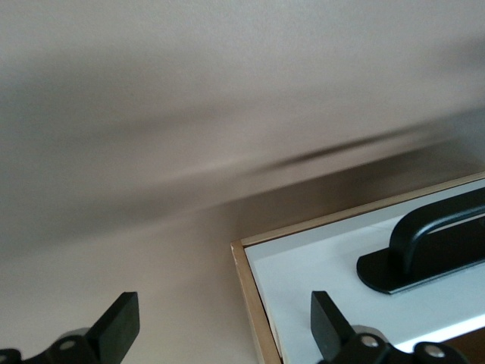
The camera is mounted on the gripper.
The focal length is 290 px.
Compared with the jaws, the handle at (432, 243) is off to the right.
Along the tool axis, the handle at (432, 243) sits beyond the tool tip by 104 millimeters.
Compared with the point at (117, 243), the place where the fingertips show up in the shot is lower.
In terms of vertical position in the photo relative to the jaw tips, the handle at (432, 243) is further up.
